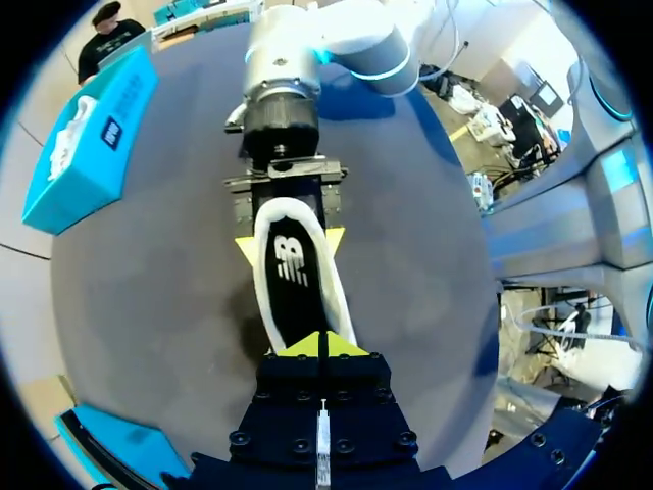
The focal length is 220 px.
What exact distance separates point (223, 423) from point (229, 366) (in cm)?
10.3

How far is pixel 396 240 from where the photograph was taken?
293 millimetres

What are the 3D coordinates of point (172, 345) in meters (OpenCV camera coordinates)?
(-0.210, 0.132, 0.223)

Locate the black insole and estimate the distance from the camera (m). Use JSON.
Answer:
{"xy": [297, 270], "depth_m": 0.232}

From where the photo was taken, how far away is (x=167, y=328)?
0.742 feet

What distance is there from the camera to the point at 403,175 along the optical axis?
0.32m

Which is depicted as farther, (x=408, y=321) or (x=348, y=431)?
(x=408, y=321)

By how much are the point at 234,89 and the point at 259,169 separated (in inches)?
10.46

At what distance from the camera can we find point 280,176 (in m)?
0.21

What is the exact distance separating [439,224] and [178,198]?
404 mm

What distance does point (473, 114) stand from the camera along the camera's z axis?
1.45 m

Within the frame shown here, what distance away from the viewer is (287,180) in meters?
0.22

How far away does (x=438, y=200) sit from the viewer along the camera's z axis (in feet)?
1.04

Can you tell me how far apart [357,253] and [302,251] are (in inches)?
3.24

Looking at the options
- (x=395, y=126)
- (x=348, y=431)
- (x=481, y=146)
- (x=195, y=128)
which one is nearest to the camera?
(x=348, y=431)

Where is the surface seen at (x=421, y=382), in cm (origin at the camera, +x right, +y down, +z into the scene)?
(14.9, 20.3, 26.2)

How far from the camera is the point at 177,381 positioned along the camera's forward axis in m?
0.21

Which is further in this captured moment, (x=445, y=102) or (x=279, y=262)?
(x=445, y=102)
